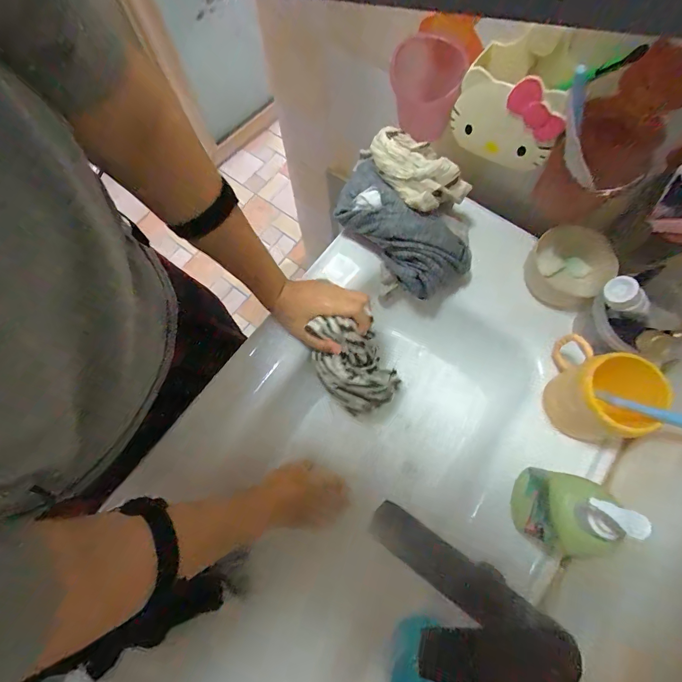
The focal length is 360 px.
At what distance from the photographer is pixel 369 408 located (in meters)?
0.51

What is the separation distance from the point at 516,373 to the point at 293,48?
27.69 inches

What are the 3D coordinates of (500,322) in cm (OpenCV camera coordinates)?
(23.3, -2.7, 52.7)

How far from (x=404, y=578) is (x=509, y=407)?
0.28 m

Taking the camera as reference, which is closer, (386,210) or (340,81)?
(386,210)

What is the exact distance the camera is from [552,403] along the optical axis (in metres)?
0.49

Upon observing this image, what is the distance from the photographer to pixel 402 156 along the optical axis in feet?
1.47

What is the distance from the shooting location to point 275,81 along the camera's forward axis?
2.525 feet

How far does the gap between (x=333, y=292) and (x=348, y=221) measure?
0.12 meters

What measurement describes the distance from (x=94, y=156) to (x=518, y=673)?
0.69 metres

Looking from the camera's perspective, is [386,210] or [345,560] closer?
[386,210]

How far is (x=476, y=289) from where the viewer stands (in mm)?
546

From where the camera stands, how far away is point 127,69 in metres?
0.27

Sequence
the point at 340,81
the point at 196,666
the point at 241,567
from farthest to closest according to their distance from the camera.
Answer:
the point at 340,81, the point at 241,567, the point at 196,666

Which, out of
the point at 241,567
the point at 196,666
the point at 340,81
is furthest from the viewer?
the point at 340,81

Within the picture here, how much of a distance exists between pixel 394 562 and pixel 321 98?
807mm

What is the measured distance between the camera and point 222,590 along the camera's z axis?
0.49 meters

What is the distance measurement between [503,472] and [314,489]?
11.14 inches

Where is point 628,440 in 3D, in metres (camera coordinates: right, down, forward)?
(0.342, 0.118, 0.430)

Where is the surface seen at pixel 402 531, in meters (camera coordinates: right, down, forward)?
(0.091, 0.281, 0.533)

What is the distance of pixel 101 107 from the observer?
29.2 cm

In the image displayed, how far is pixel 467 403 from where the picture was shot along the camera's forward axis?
549 mm

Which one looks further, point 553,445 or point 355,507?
point 355,507
